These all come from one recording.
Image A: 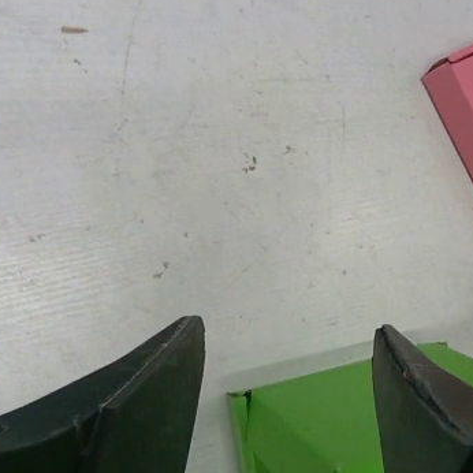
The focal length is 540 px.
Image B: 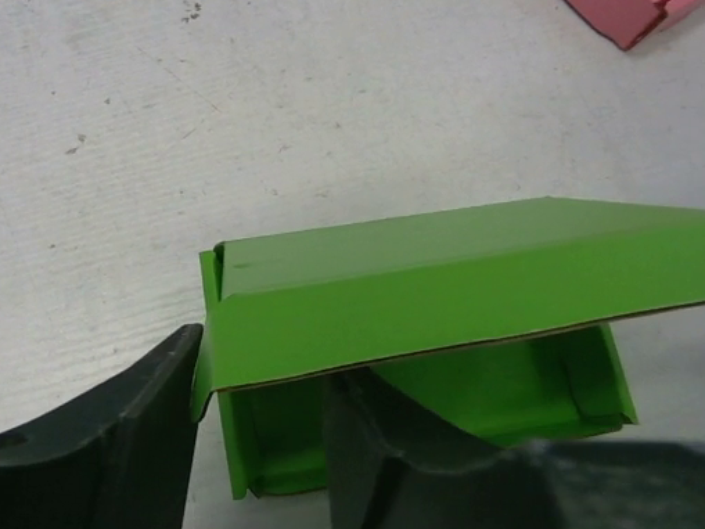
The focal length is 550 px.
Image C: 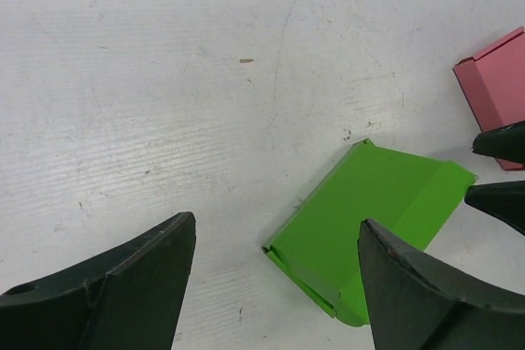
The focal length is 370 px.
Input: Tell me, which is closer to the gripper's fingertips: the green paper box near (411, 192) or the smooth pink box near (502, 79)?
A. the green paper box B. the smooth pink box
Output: A
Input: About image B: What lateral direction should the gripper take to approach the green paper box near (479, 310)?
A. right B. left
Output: A
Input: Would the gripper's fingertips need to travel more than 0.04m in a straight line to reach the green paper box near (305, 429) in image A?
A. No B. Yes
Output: B
